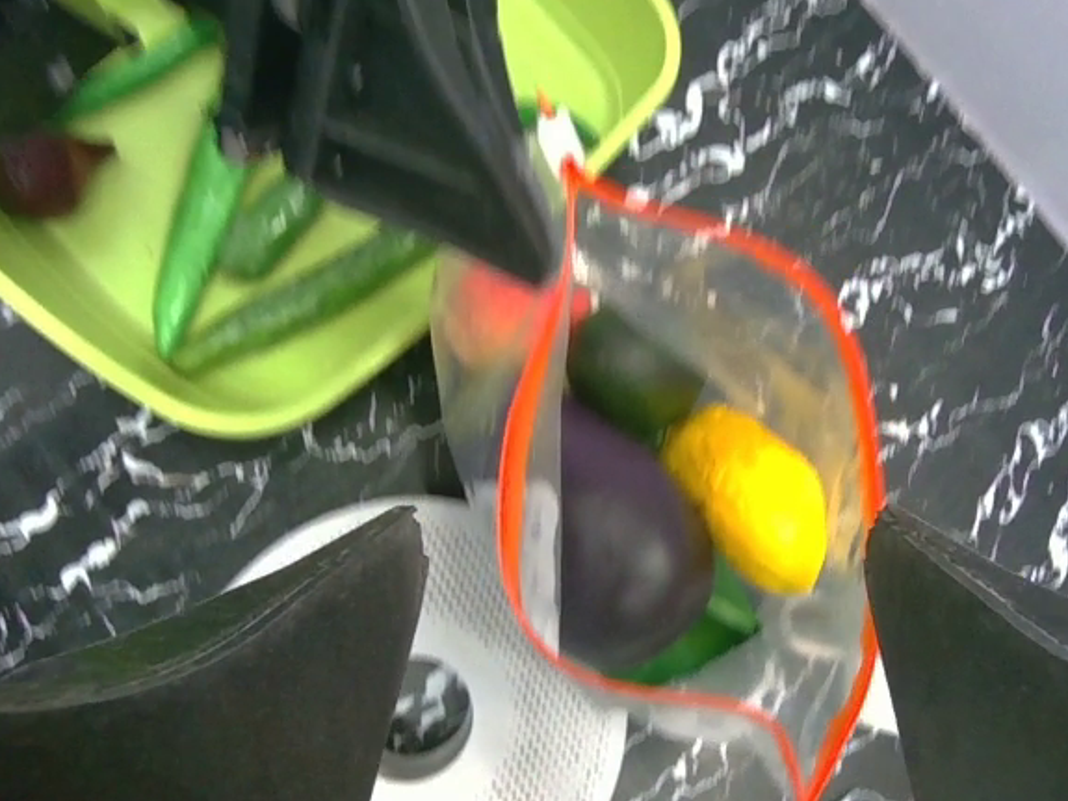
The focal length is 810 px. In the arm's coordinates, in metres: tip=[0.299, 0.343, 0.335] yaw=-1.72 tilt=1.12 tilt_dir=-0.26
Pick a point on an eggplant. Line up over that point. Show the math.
Eggplant: pixel (626, 528)
Where the gripper would land: (546, 550)
Gap right in the picture ≈ 0.028 m
Gap up in the picture ≈ 0.008 m
Picture right, in the arm's axes = (cos(yaw), sin(yaw)) = (cos(-1.72), sin(-1.72)) = (-0.149, -0.989)
Picture up, in the arm's axes = (-sin(yaw), cos(yaw)) = (0.989, -0.149)
Move = gap right × picture right + gap up × picture up = 0.028 × (-0.149, -0.989) + 0.008 × (0.989, -0.149) = (0.004, -0.029) m
Target = tip + move = (0.299, 0.343) + (0.004, -0.029) = (0.303, 0.314) m
Distance to move = √(0.004² + (-0.029)²) = 0.029 m
Lined up before the move (within 0.02 m)? 0.029 ≥ 0.02, so no
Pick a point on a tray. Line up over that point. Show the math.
Tray: pixel (608, 38)
Where the gripper would land: (546, 550)
Gap right in the picture ≈ 0.053 m
Gap up in the picture ≈ 0.328 m
Picture right, in the arm's axes = (cos(yaw), sin(yaw)) = (cos(-1.72), sin(-1.72)) = (-0.149, -0.989)
Picture up, in the arm's axes = (-sin(yaw), cos(yaw)) = (0.989, -0.149)
Move = gap right × picture right + gap up × picture up = 0.053 × (-0.149, -0.989) + 0.328 × (0.989, -0.149) = (0.316, -0.101) m
Target = tip + move = (0.299, 0.343) + (0.316, -0.101) = (0.615, 0.242) m
Distance to move = √(0.316² + (-0.101)²) = 0.332 m
Lined up before the move (within 0.02 m)? 0.332 ≥ 0.02, so no
